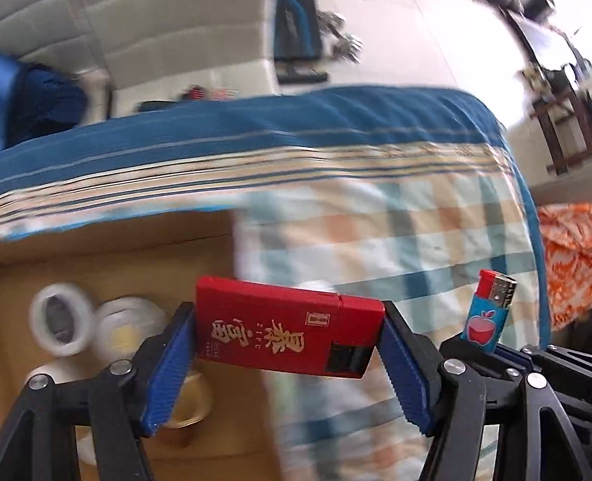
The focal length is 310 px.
<question>At what distance from the camera does the point near x=164, y=0 appear?</question>
<answer>412 mm.</answer>
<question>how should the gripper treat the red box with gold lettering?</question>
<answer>Grip it lightly by its two ends so it doesn't get crushed.</answer>
<question>Report the point-to-point distance between the red cigarette box near x=289, y=335 and point x=223, y=160.</question>
<answer>238 mm.</answer>
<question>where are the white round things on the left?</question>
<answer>They're inside the open brown box.</answer>
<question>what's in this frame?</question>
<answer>A gripper holds a red box with gold lettering over a table with a checked cloth and a brown box of round items, while part of another gripper with a lighter shows at the right.</answer>
<question>Where along the depth axis is the red cigarette box near x=289, y=335, counting from the camera?</question>
<answer>103 mm.</answer>
